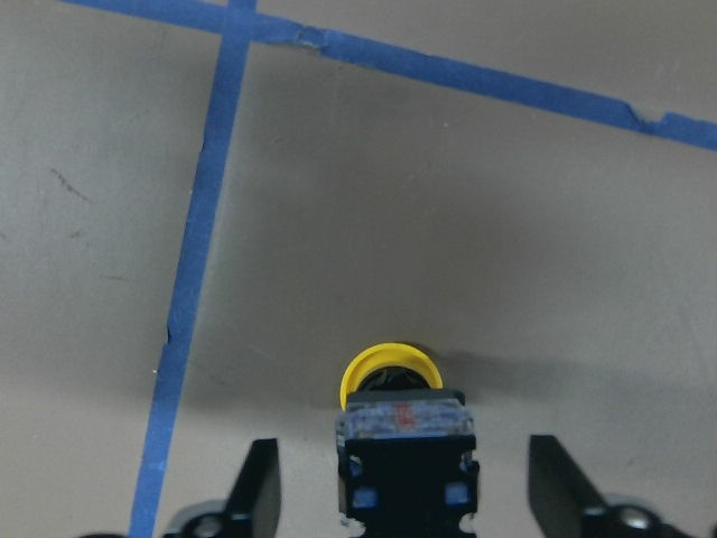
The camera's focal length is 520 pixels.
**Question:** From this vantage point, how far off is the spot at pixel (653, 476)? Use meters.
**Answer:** Maybe 0.21 meters.

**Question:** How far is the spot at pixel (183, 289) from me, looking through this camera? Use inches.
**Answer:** About 8 inches from the camera.

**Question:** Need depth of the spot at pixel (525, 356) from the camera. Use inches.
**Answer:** Depth: 8 inches.

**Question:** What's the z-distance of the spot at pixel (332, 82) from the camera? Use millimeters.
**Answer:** I'd say 190 millimeters.

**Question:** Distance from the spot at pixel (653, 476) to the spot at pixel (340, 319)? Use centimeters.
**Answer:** Roughly 14 centimeters.

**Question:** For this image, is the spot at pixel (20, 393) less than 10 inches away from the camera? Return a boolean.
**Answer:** true

